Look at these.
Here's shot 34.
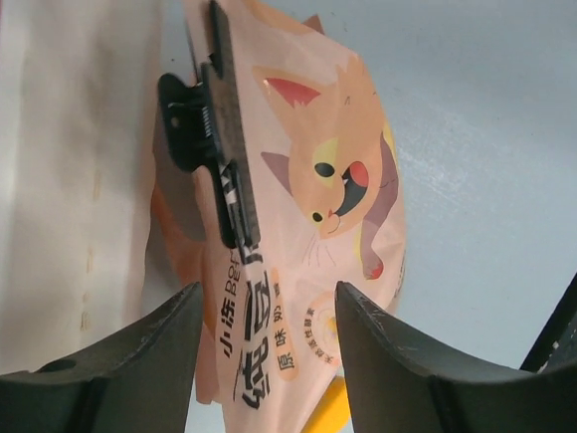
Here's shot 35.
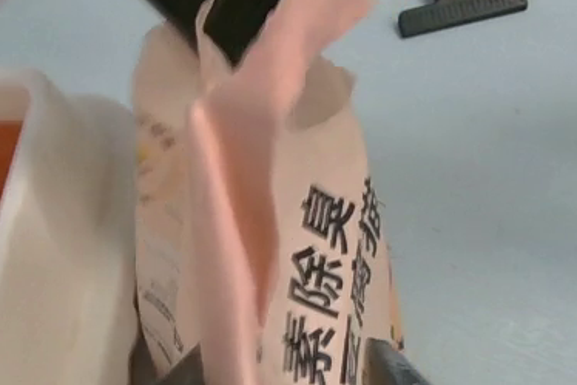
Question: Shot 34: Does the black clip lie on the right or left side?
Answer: left

